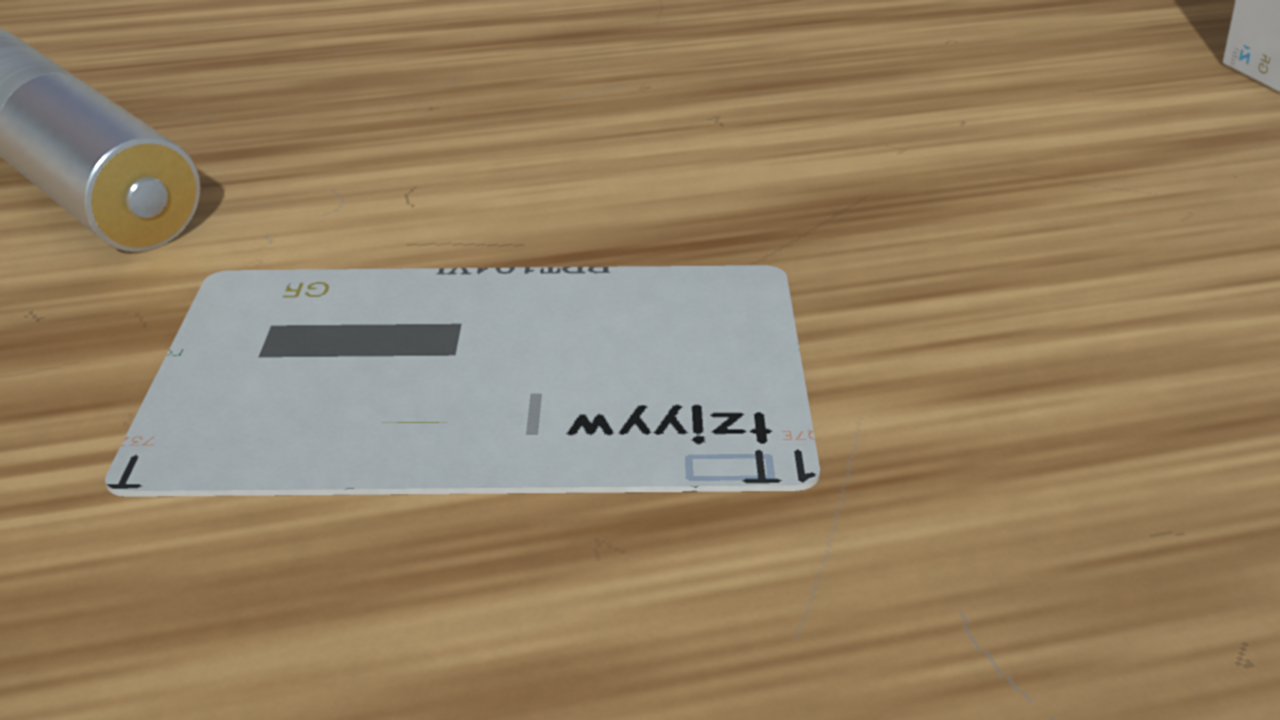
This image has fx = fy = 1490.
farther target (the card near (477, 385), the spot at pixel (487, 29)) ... spot at pixel (487, 29)
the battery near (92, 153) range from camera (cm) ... 22.0
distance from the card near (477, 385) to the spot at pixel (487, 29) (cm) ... 13.7
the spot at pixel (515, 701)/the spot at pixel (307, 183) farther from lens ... spot at pixel (307, 183)
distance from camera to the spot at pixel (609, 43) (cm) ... 30.3
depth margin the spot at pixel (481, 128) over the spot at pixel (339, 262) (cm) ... 4.2
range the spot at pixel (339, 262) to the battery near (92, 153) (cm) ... 3.9
